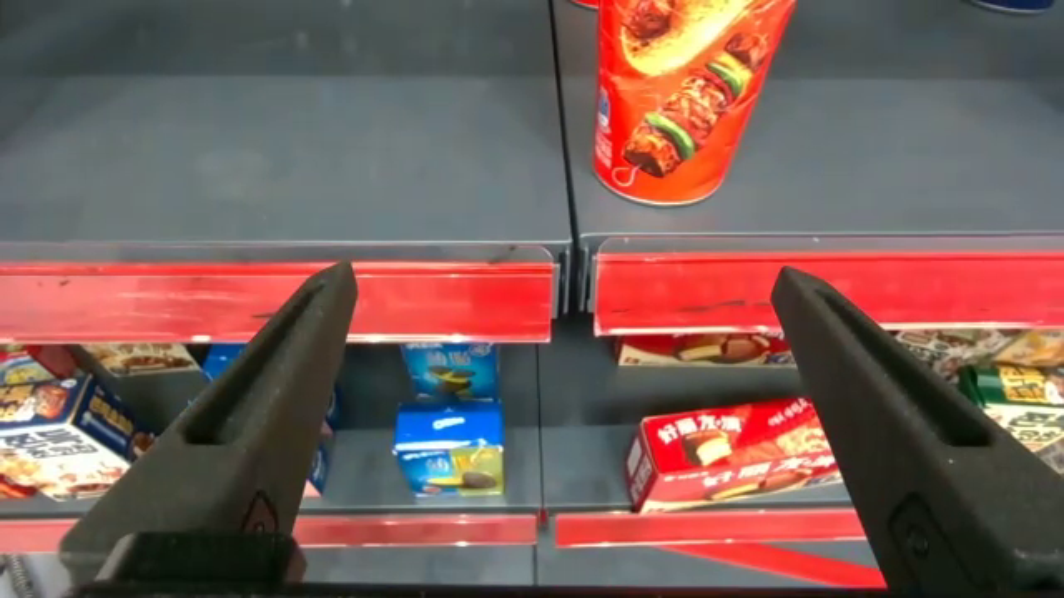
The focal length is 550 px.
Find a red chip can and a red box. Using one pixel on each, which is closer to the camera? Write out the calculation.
Red chip can: pixel (685, 49), depth ≈ 20.0 cm
Red box: pixel (710, 455), depth ≈ 49.2 cm
Compare the depths: 20.0 < 49.2
Answer: red chip can
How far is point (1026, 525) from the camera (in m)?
0.066
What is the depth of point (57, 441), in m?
0.463
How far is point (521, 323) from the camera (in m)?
0.256
